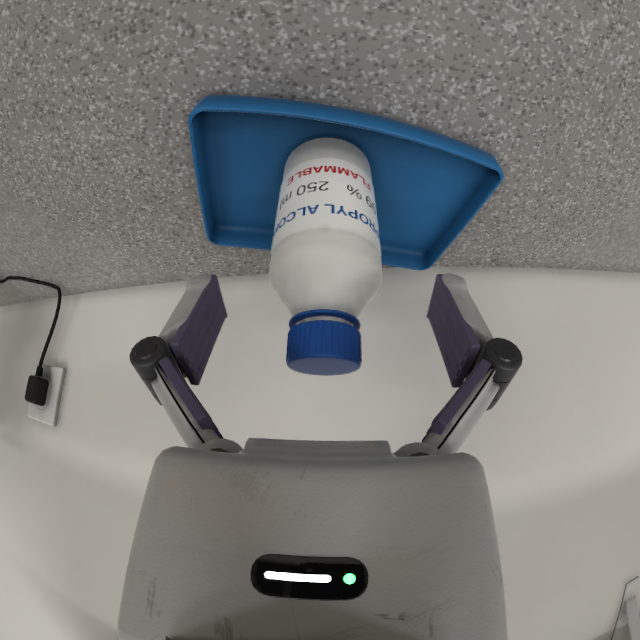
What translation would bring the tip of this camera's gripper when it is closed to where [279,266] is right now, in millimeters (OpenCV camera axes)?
(-21, -13, 2)

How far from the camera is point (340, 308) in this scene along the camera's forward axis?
0.441ft

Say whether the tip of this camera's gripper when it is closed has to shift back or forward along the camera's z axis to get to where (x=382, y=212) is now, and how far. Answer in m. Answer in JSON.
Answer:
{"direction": "forward", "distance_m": 0.095}

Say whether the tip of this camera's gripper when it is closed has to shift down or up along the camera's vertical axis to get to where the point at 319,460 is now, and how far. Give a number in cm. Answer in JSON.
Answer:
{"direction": "down", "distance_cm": 3.9}

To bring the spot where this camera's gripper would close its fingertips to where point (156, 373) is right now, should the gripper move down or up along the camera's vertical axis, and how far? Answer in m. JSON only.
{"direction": "down", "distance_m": 0.030}

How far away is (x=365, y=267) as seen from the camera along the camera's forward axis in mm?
135

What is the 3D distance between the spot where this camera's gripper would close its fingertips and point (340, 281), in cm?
0.9

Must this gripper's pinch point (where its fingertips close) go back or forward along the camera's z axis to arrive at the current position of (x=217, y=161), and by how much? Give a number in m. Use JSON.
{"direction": "forward", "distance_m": 0.048}

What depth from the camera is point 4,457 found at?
0.893ft

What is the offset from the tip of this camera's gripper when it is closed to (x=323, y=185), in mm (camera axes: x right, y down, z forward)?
(-1, -56, 8)

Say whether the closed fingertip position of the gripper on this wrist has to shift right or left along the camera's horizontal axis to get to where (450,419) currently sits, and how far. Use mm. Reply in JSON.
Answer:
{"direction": "right", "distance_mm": 32}

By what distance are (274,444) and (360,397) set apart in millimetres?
209

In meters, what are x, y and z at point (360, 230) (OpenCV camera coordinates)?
(0.019, -0.042, 0.138)

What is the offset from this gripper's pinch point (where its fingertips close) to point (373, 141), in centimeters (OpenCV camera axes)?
(3.1, -10.2, 3.4)

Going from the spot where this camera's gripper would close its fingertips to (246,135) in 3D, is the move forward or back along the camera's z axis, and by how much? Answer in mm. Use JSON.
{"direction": "forward", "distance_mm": 30}

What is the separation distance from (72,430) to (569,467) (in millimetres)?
560

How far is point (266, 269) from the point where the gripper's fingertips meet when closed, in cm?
19.6

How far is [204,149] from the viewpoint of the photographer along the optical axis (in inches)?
6.68

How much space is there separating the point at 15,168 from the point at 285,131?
25.0 centimetres

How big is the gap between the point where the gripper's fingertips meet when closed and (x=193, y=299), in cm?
5.7
